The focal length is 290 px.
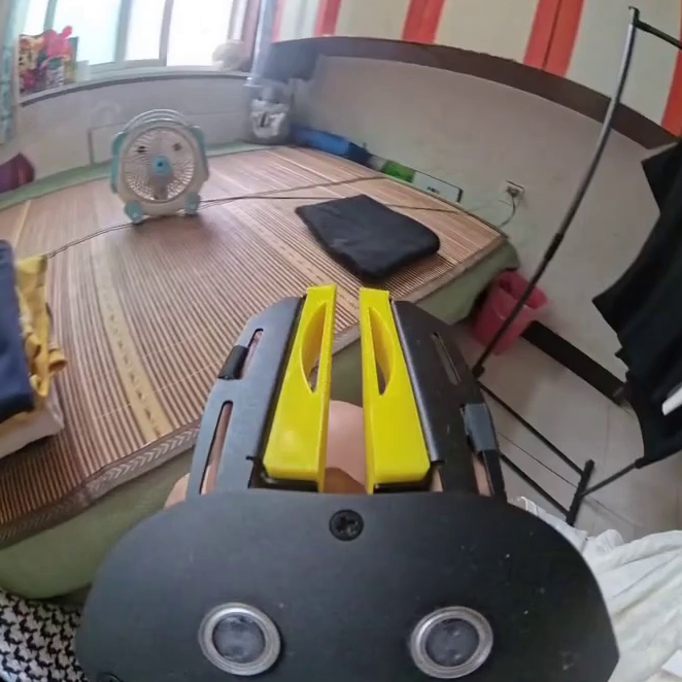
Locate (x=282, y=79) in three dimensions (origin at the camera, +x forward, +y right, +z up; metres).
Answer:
(1.357, -0.397, 1.653)

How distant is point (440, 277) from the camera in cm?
76.0

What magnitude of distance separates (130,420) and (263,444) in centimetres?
42.7

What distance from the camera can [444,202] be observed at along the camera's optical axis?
1213 millimetres

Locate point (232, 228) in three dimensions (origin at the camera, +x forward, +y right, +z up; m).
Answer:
(0.769, -0.320, 0.321)

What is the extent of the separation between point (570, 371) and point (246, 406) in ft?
6.21

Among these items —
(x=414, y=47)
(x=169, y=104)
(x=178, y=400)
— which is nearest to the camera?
(x=178, y=400)

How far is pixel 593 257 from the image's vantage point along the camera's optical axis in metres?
1.03

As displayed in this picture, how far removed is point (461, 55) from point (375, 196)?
69.5 cm

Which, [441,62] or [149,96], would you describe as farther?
[149,96]

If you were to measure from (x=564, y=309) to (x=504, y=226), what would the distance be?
560mm

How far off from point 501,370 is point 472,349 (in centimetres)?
18.9

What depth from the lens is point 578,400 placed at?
4.084 feet

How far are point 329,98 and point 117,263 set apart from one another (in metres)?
1.78

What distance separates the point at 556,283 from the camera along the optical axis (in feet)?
4.03

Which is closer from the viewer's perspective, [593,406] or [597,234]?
[597,234]

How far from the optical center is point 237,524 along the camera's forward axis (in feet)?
0.17

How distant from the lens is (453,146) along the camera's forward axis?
1244mm

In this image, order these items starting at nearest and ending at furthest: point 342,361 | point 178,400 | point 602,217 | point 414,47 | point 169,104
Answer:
1. point 178,400
2. point 342,361
3. point 414,47
4. point 602,217
5. point 169,104

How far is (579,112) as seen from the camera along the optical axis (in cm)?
75.2

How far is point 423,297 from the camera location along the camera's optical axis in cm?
69.3

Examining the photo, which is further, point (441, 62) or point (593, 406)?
point (593, 406)

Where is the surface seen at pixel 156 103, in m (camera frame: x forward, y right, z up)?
(1.128, -1.128, 1.353)
